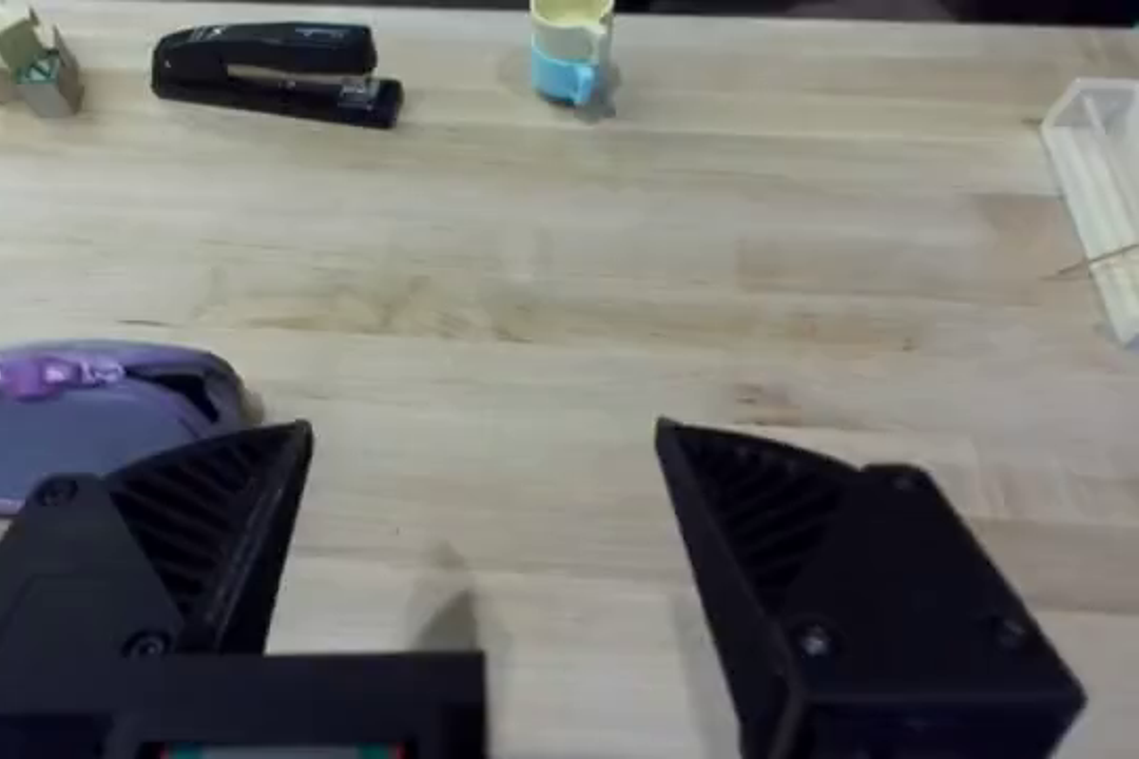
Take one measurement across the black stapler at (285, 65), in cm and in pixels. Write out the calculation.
True span ≈ 17.1 cm
Opposite edges: (156, 47), (397, 81)
Span in the image = √((397 − 156)² + (81 − 47)²) = 243 px
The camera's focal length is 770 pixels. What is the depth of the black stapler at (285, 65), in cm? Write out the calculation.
Depth = focal length × true span ÷ span in the image = 770 × 17.1 ÷ 243 = 54.2 cm
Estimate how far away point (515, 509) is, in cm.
40.9
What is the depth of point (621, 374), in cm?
44.8
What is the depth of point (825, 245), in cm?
49.2
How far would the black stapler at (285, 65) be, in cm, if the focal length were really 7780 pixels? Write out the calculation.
Depth = focal length × true span ÷ span in the image = 7780 × 17.1 ÷ 243 = 547.5 cm
